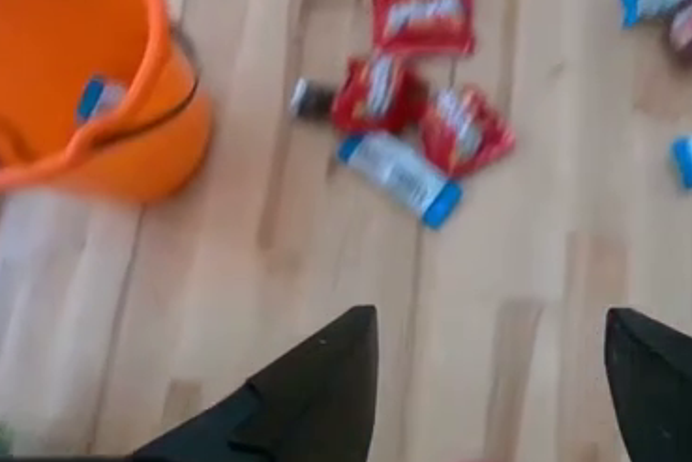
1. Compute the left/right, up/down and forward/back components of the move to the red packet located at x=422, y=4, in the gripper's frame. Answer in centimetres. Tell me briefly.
It's 2.4 centimeters left, 5.7 centimeters up and 40.6 centimeters forward.
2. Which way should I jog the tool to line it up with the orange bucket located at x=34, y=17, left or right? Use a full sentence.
To line up with the orange bucket located at x=34, y=17, the gripper must shift left.
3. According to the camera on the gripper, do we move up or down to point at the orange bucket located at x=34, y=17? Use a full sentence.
In this camera frame, the fingers aim at the orange bucket located at x=34, y=17 once they move up.
